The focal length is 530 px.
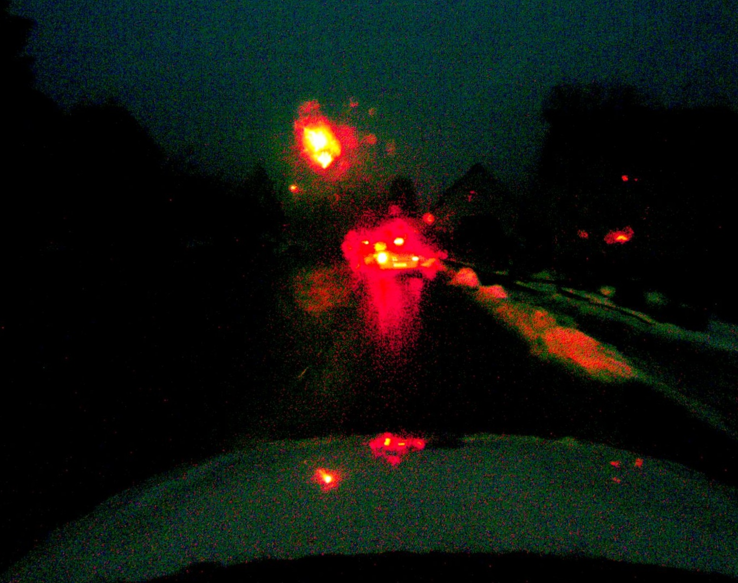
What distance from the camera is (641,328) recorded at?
26.9ft

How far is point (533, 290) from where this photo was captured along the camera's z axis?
14442 mm

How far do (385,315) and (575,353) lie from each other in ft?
15.9

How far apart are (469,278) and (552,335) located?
10.2m

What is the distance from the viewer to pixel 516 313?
900 cm

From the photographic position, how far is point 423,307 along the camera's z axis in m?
11.5

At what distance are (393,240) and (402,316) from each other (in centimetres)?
1059

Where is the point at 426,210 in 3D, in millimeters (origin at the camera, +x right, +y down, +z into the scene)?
(4391, -6033, 39187)

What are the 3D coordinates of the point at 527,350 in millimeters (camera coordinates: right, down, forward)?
(2181, 802, 7173)

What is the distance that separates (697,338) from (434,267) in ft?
55.4

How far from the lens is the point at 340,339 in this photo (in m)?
8.05

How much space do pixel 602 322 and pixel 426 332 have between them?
3105 mm

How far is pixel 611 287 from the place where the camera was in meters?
11.2

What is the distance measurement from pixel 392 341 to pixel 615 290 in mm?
5362

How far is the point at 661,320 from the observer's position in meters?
8.31

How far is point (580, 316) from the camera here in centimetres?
976

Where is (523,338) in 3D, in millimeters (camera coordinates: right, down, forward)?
(2331, 700, 7801)

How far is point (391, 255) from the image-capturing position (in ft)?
65.9
